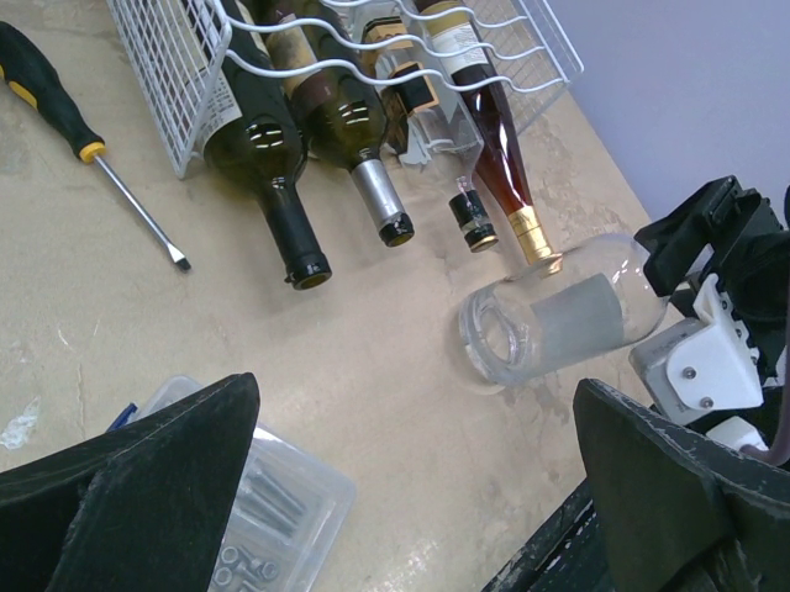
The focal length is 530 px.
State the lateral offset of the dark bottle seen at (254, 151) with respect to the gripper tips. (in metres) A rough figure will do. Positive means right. -0.12
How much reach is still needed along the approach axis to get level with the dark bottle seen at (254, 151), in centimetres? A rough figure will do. 24
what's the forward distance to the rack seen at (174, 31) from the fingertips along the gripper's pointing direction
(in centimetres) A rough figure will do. 29
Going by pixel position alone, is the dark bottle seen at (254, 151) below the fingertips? no
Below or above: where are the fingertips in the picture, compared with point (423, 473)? above
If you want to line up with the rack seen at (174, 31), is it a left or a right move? left
